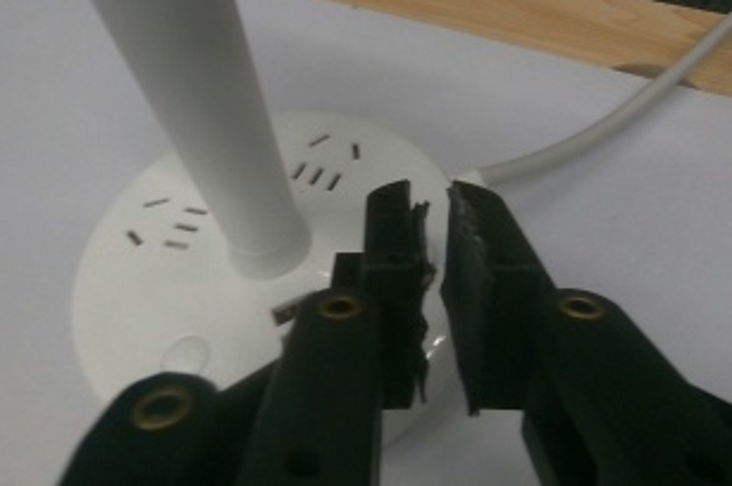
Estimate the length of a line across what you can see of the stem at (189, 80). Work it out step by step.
Physical span ≈ 2.2 cm
Endpoints: (148, 103), (248, 49)
Span in the image = √((248 - 148)² + (103 - 49)²) = 114 px
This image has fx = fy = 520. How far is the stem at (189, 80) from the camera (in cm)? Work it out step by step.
Depth = focal length · physical span / span in the image = 520 · 2.2 / 114 = 10.0 cm
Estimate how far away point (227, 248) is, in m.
0.146
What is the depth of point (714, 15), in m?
0.291
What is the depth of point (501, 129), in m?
0.216
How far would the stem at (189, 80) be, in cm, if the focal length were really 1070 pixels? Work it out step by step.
Depth = focal length · physical span / span in the image = 1070 · 2.2 / 114 = 20.6 cm
